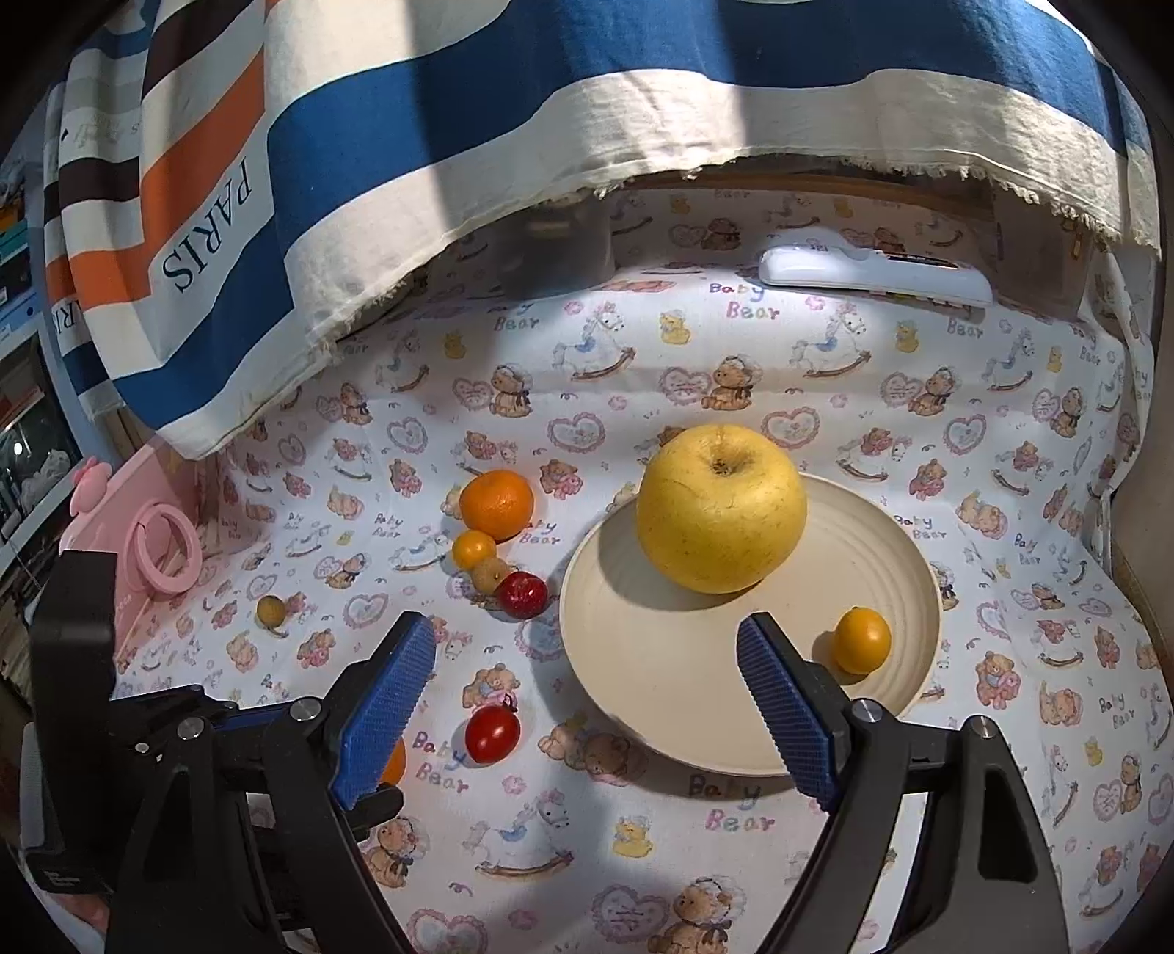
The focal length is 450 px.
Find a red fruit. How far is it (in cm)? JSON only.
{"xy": [523, 594], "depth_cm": 24.0}
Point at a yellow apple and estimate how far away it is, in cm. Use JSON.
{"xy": [723, 498], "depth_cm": 19.1}
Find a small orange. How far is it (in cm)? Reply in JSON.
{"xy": [499, 498], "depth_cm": 28.7}
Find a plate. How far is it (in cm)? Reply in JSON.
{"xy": [650, 647], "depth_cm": 21.3}
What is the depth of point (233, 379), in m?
0.251
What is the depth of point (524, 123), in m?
0.150
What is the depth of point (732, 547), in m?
0.192
